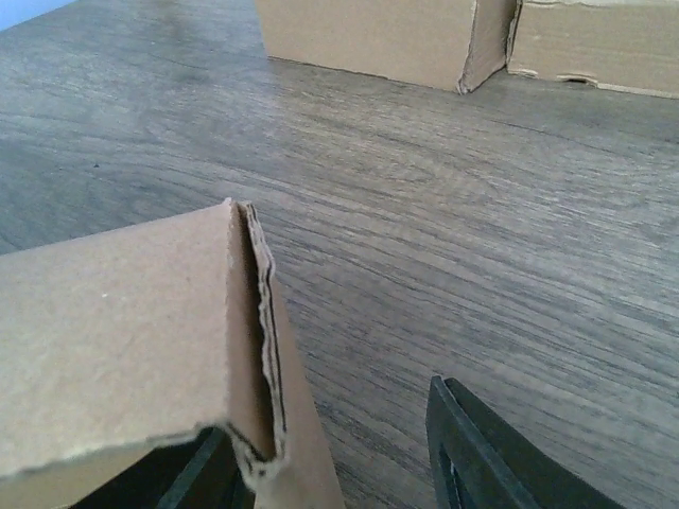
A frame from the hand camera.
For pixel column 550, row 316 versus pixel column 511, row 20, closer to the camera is pixel column 550, row 316.
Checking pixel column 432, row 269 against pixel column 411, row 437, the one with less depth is pixel column 411, row 437.
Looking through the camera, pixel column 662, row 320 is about 156 mm away.
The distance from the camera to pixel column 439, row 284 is 179 mm.
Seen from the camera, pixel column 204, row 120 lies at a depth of 296 mm.
